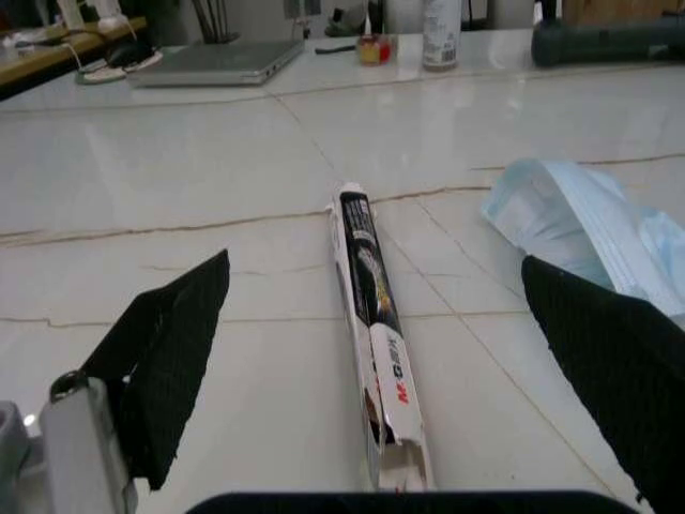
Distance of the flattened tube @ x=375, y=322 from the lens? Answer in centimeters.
I'd say 18.7cm.

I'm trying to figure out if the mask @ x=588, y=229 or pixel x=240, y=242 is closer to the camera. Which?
Should be the mask @ x=588, y=229.

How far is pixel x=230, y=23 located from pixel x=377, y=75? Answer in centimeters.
Looks like 258.1cm.

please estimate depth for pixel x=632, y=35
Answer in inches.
18.0in from the camera.

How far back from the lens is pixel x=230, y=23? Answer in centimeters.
268.9cm from the camera.

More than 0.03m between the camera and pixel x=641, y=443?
Yes

